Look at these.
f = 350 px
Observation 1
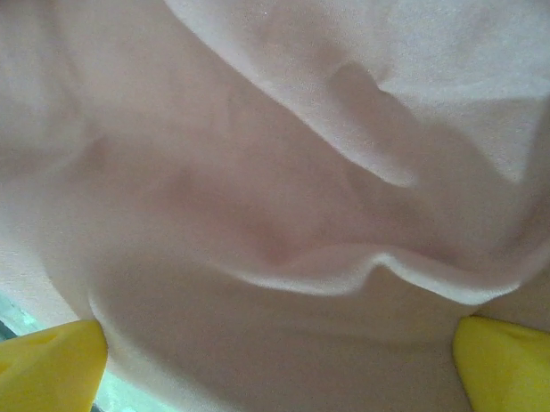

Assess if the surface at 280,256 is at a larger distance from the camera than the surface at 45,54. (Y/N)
N

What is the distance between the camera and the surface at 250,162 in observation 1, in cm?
11.1 centimeters

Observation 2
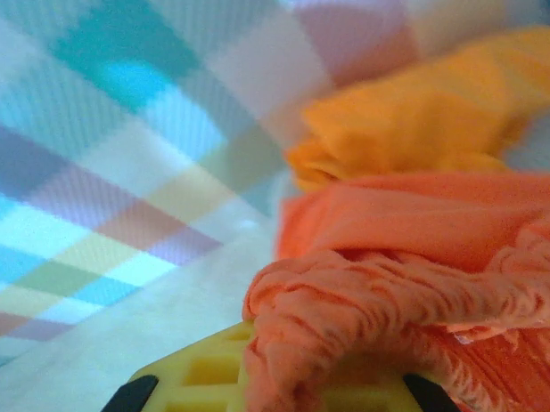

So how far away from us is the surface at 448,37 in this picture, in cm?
35.2 centimeters

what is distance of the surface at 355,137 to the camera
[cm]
29.1 centimeters

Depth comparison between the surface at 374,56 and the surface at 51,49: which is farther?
the surface at 374,56

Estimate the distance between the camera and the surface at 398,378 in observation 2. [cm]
6.2 centimeters

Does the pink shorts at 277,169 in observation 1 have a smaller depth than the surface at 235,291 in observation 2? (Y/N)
Y

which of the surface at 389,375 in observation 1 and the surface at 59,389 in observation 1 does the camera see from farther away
the surface at 389,375 in observation 1

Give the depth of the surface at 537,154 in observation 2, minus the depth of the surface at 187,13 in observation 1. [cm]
24.2 centimeters

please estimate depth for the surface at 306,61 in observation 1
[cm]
9.5 centimeters

